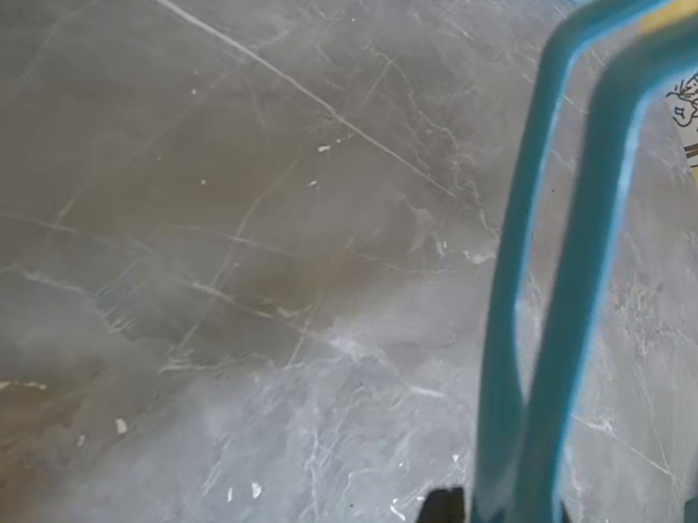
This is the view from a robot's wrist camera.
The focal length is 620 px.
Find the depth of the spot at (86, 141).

roughly 23.5 centimeters

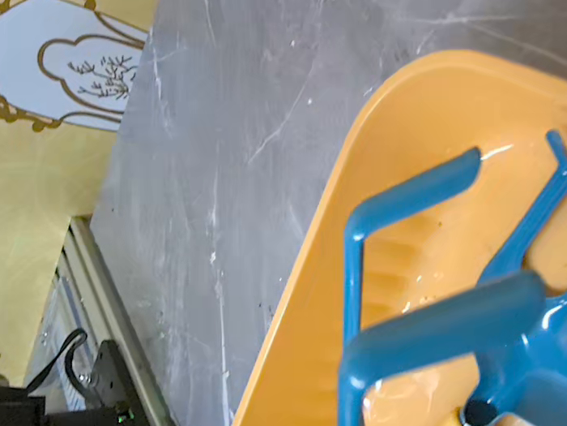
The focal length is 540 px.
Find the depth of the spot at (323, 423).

roughly 27.3 centimeters

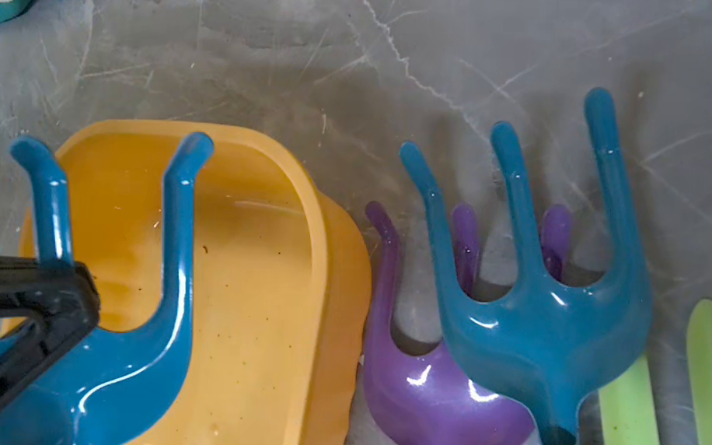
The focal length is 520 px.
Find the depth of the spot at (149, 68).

roughly 31.8 centimeters

